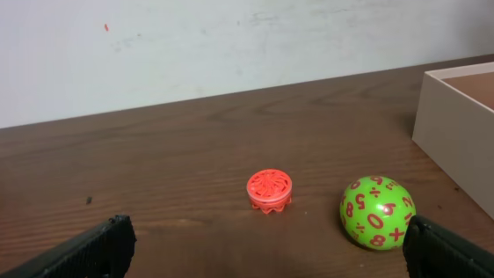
Drawing a vertical line through the ball at (x=378, y=209), how many of the orange disc at (x=268, y=186) and the ball at (x=378, y=209) lie strictly to its left in the picture: one or none? one
From the camera's viewpoint, would 'go right of the orange disc at (x=268, y=186)' be a good hint for finding the ball at (x=378, y=209)? yes
